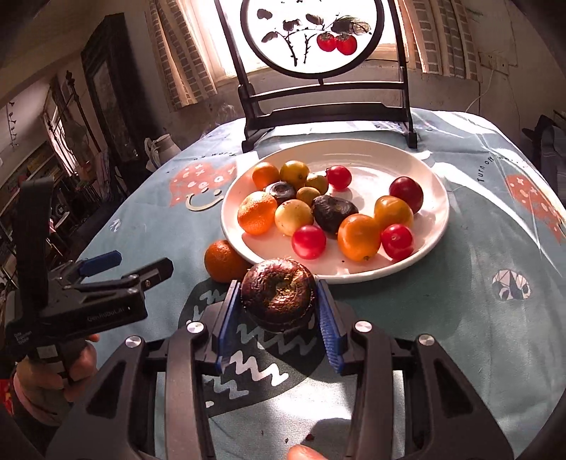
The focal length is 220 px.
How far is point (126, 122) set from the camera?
113.4 cm

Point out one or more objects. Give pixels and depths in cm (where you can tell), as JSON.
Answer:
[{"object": "plate", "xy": [426, 229], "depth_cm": 17.7}, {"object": "dark wrinkled fruit", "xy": [278, 292], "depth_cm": 11.3}, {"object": "table", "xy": [460, 318]}]

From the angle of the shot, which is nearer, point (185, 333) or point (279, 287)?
point (185, 333)

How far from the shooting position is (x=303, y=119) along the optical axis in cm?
43.1

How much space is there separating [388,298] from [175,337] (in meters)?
0.154

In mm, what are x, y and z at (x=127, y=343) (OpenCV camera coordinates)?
(-59, 44, 60)

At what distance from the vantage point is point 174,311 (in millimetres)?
197

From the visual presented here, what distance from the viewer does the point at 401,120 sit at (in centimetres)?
35.2

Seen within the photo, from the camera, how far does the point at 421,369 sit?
5.1 centimetres

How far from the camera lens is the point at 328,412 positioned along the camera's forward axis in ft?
0.349

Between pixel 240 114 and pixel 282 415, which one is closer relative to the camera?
pixel 282 415

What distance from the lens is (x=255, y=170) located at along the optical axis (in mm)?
278

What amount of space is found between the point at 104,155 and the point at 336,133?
193.7 centimetres

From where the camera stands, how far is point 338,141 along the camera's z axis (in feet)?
1.027

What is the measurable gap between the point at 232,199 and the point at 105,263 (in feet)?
0.578

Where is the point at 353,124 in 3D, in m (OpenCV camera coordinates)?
(0.167, -0.244, 0.439)

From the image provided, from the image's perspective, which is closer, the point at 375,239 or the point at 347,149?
the point at 375,239

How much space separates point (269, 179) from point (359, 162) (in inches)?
5.39
